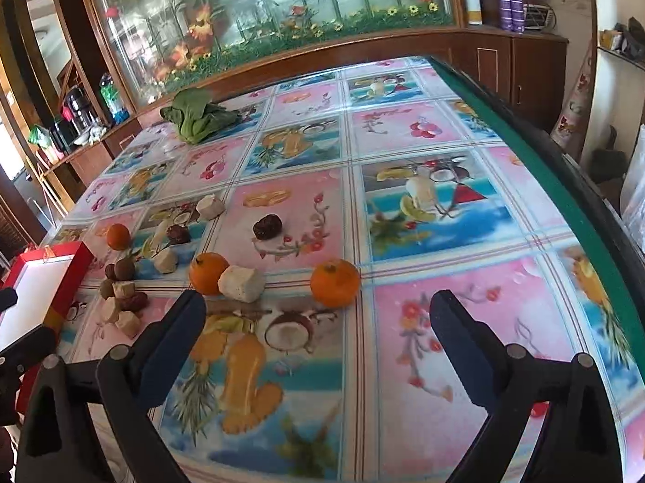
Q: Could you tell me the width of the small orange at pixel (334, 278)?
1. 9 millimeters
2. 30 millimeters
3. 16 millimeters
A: 2
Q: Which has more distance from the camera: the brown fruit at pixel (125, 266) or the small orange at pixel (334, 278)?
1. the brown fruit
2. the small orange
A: 1
